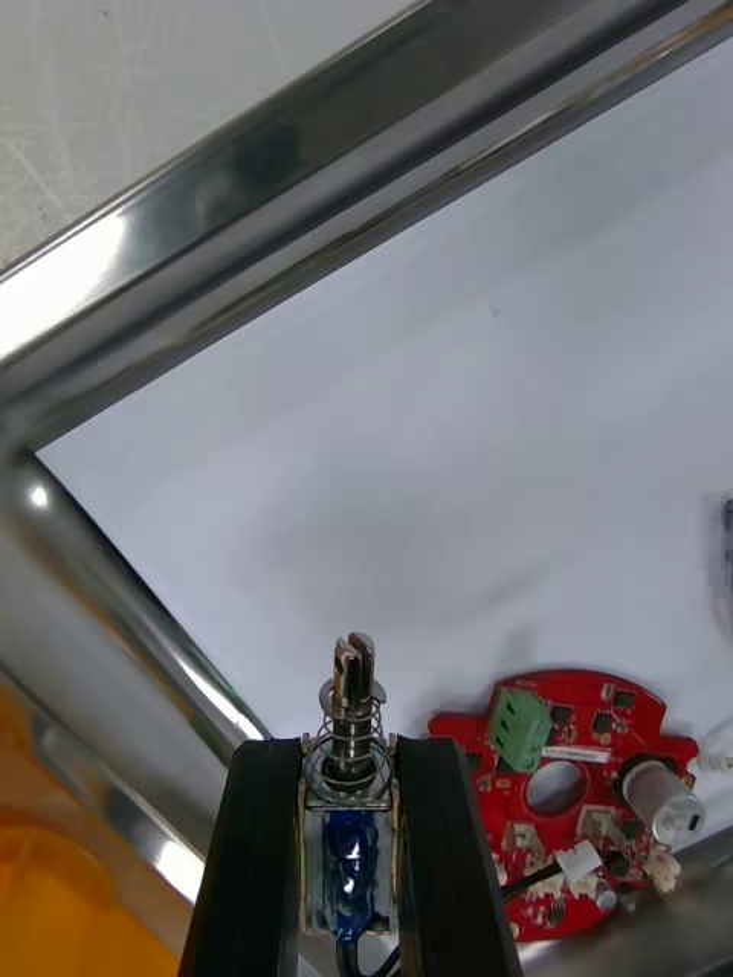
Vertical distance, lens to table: 129 millimeters
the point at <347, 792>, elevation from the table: 53 millimeters
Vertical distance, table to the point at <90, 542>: 0 millimeters
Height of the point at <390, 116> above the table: 29 millimeters
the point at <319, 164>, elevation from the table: 29 millimeters
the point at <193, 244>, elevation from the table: 29 millimeters
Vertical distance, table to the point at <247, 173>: 30 millimeters
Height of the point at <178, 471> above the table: 0 millimeters
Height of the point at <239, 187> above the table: 30 millimeters
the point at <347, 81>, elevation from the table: 30 millimeters
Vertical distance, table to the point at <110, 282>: 30 millimeters
